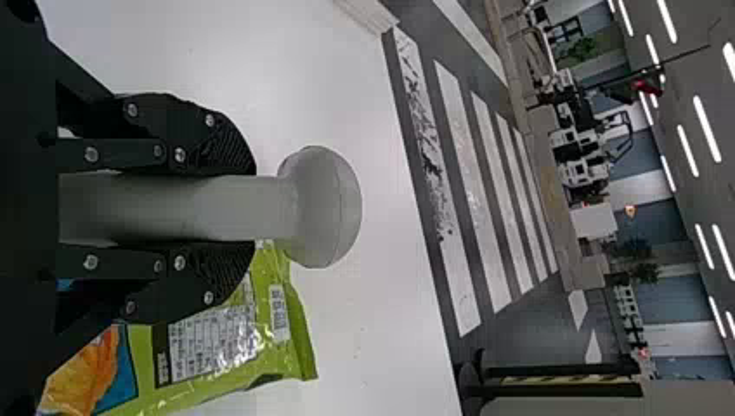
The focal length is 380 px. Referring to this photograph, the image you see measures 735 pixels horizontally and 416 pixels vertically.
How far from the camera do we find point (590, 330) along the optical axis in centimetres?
701.1

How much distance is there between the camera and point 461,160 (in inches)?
130.54

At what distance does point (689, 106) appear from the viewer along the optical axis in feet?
24.376

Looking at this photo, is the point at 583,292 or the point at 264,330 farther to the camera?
the point at 583,292

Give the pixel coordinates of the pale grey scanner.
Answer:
(323, 207)

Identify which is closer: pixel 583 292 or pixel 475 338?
pixel 475 338

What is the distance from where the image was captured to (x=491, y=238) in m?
3.447

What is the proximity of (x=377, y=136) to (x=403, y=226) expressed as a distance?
141 mm

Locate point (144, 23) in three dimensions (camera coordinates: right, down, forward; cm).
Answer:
(-18.7, -15.0, 30.6)

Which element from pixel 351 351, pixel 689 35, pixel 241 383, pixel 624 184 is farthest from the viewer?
pixel 624 184

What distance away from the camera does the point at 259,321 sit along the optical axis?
255 mm

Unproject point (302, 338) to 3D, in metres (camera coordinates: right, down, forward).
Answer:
(-0.056, 0.104, 0.294)

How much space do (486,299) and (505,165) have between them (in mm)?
2209

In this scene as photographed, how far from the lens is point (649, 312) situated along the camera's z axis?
42.892 ft

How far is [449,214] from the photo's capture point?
2.756m

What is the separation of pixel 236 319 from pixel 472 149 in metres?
3.599

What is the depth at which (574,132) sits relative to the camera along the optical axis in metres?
8.402

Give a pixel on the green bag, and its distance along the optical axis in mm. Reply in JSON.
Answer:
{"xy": [217, 347], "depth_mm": 227}

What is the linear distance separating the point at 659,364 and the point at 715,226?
6.980m
